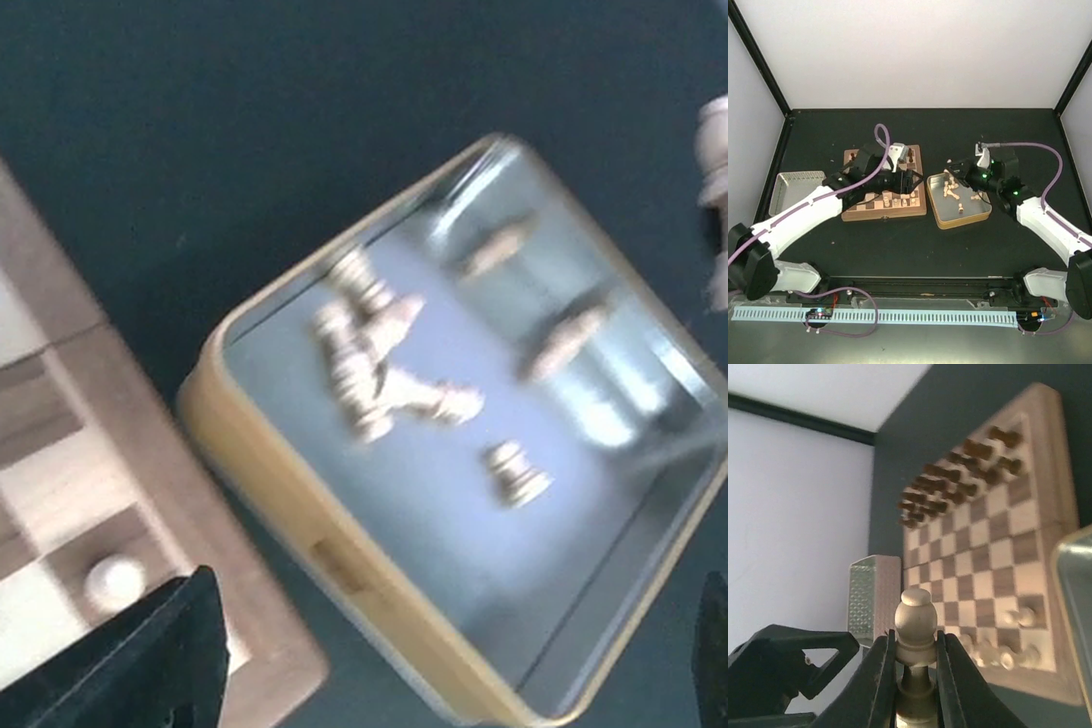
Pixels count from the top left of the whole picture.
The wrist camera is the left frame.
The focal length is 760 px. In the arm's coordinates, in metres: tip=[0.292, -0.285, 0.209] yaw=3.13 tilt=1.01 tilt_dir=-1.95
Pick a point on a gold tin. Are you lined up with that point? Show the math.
Gold tin: pixel (415, 665)
Going straight down, the gripper lands at: (177, 688)
Gap right in the image ≈ 0.082 m
Gap up in the image ≈ 0.011 m
Image right, in the arm's axes = (cos(yaw), sin(yaw)) = (cos(3.13), sin(3.13)) = (-1.000, 0.012)
Image up, in the arm's axes = (-sin(yaw), cos(yaw)) = (-0.012, -1.000)
Move = gap right × image right + gap up × image up = 0.082 × (-1.000, 0.012) + 0.011 × (-0.012, -1.000) = (-0.082, -0.010) m
Goal = tip + move = (0.292, -0.285) + (-0.082, -0.010) = (0.210, -0.295) m
Length of the move = √((-0.082)² + (-0.010)²) = 0.083 m
Lined up (within 0.02 m)? 0.083 ≥ 0.02, so no
